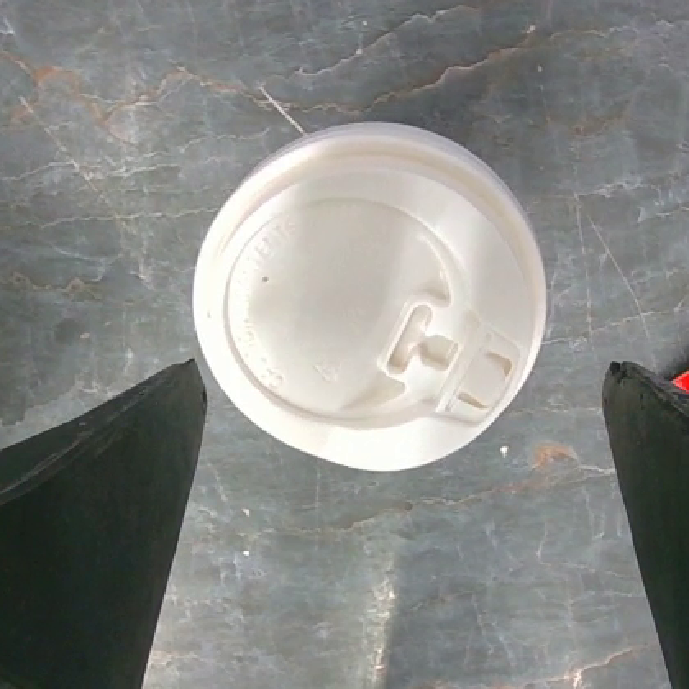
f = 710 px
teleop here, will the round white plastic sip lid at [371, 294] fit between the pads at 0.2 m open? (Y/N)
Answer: Y.
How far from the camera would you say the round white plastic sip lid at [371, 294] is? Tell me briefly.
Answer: About 0.169 m from the camera.
